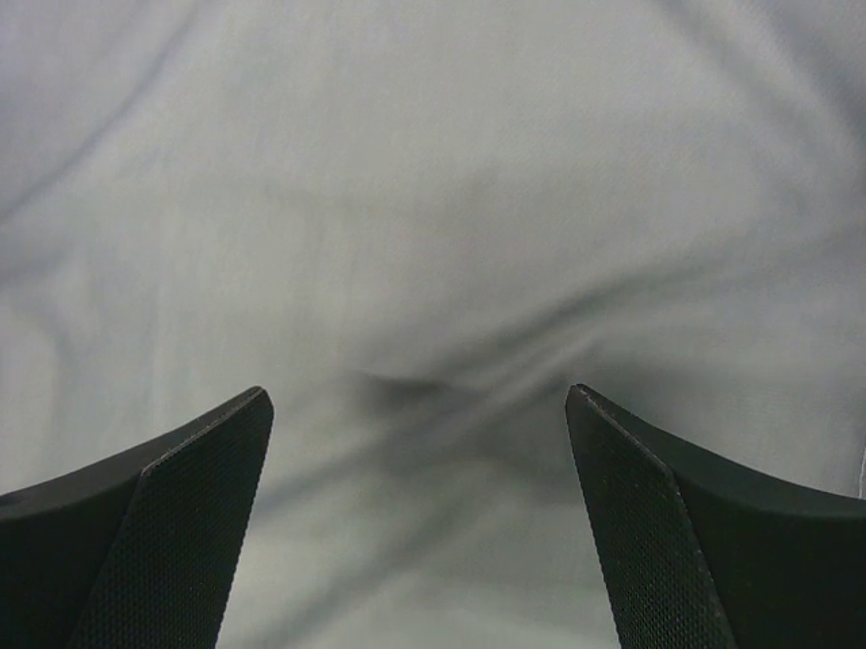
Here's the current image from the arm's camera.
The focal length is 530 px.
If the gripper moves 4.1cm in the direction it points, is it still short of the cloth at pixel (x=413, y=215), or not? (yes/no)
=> yes
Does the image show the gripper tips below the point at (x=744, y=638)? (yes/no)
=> no
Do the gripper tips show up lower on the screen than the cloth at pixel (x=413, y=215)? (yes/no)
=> yes
